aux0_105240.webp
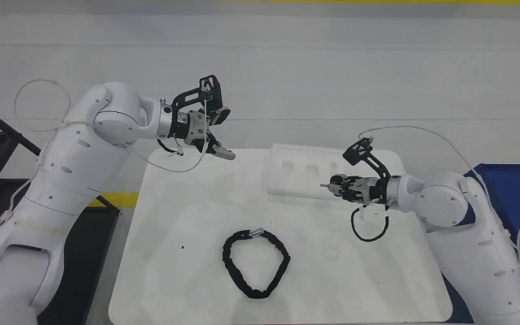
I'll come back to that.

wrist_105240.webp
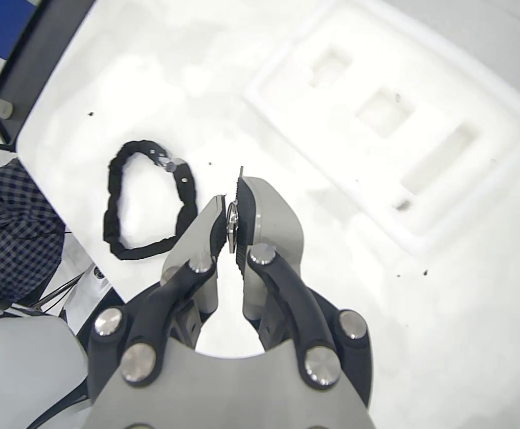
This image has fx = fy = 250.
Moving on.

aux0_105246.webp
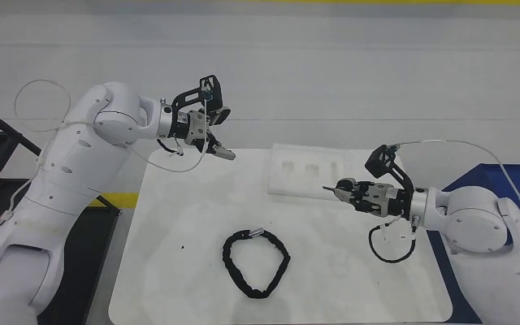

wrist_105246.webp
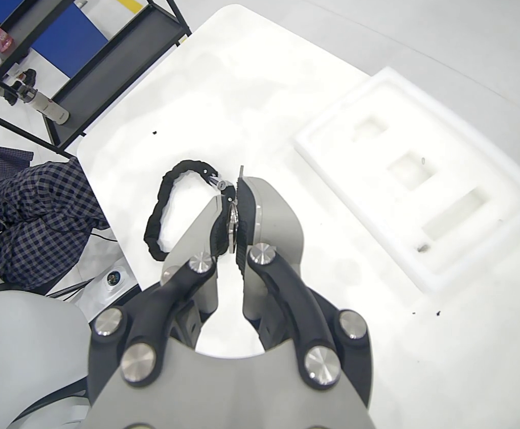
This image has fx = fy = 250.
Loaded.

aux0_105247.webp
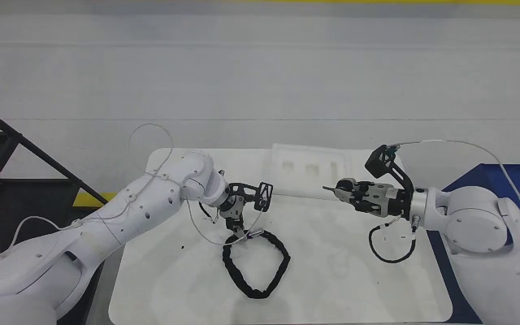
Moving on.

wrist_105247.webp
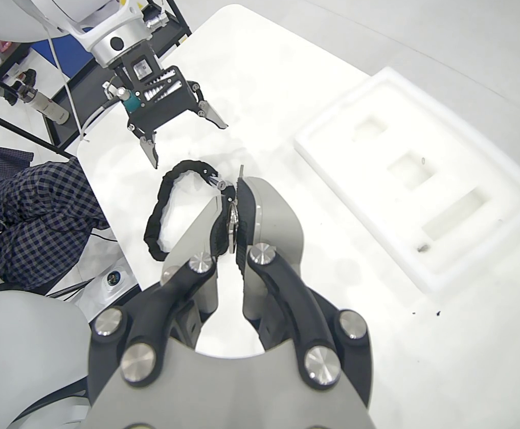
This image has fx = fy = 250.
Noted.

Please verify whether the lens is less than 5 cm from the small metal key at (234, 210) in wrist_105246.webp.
no
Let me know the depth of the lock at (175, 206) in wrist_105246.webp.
49 cm
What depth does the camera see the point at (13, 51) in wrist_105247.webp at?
67 cm
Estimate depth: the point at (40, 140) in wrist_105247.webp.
92 cm
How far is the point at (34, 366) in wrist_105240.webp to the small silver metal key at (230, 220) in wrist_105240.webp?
47 cm
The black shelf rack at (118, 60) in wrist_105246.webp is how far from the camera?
103 cm
